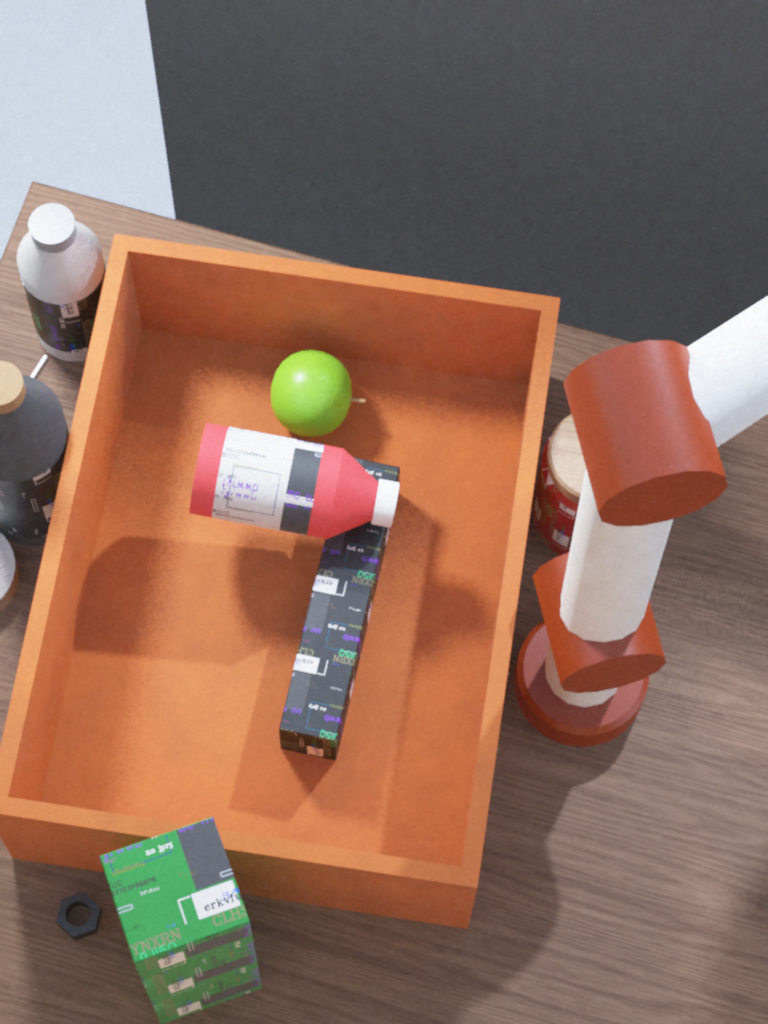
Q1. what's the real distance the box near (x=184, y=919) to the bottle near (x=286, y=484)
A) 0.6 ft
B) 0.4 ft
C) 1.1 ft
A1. C

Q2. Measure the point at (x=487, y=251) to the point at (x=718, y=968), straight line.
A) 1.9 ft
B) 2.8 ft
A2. B

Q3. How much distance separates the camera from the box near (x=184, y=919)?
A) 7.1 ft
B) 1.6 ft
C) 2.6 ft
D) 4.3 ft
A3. D

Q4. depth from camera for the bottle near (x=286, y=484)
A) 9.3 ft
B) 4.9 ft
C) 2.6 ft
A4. B

